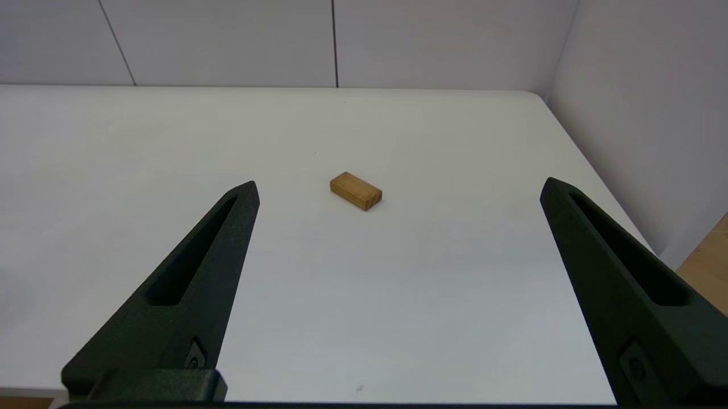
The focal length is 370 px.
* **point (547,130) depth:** 559 millimeters
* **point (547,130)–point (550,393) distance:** 417 millimeters
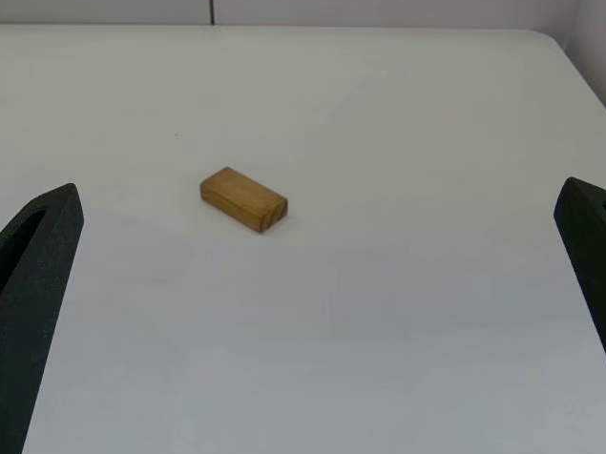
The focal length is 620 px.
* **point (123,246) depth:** 399 millimeters
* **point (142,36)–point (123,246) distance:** 349 millimeters
